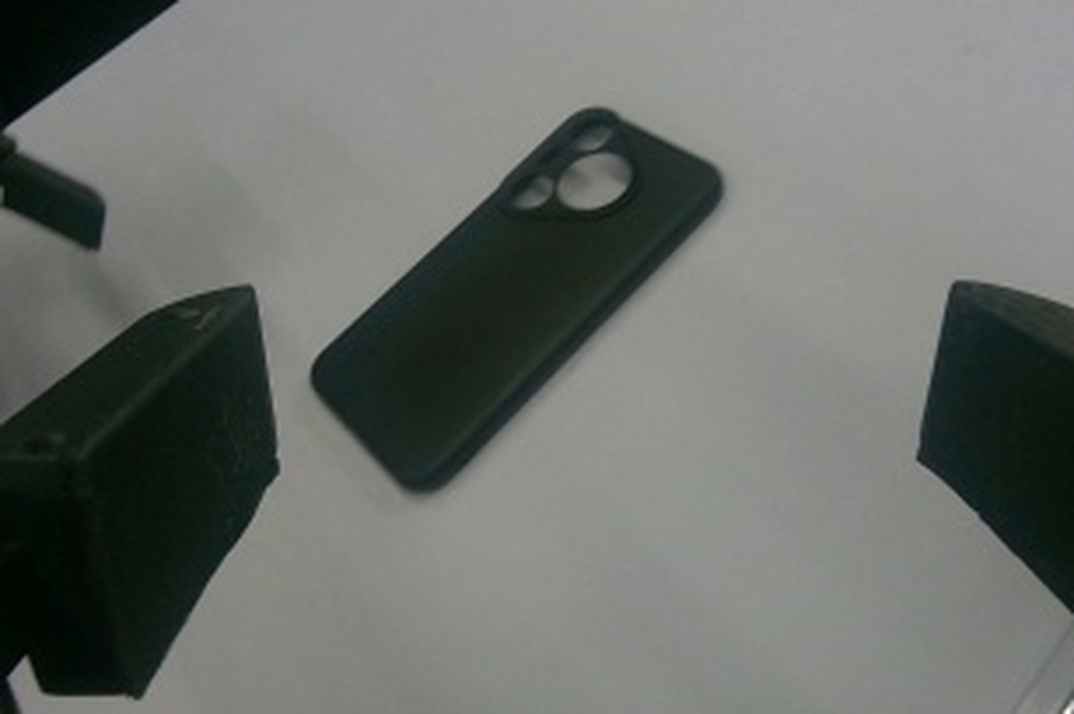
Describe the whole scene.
A dark phone case with round camera openings lies at an angle on a plain, light grey surface. Dark gripper jaws reach in from the left and right sides. Another dark shape fills the upper left corner.
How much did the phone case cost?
The photo can't tell me what the phone case cost.
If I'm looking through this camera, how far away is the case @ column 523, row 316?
27 centimetres
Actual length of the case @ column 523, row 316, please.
16 centimetres
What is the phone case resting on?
The phone case is resting on a plain, pale grey surface.
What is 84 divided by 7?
It's 12.
